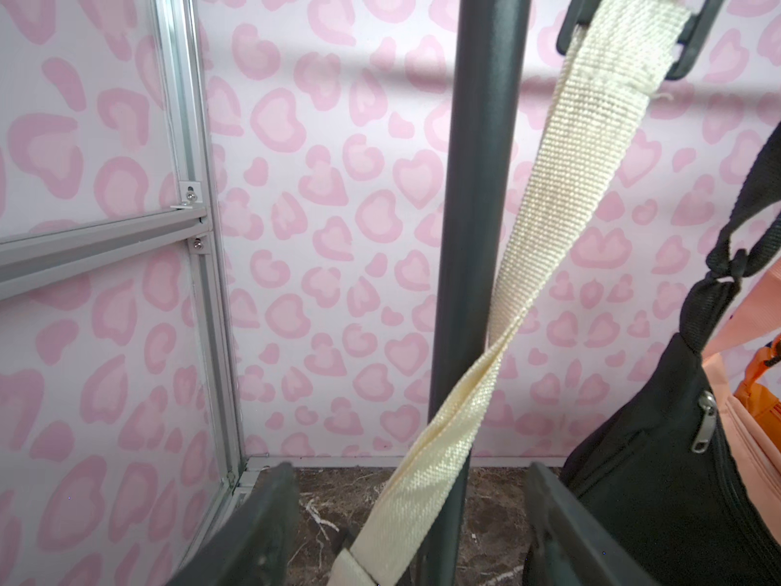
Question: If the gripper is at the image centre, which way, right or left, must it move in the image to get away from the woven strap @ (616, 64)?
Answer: Left.

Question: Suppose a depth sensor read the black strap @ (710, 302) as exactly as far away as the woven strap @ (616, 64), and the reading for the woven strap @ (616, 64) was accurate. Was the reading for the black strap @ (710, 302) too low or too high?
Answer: Too low.

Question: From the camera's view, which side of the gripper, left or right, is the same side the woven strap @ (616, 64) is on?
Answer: Right.

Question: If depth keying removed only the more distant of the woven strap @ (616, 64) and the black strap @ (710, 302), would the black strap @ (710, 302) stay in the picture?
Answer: No.

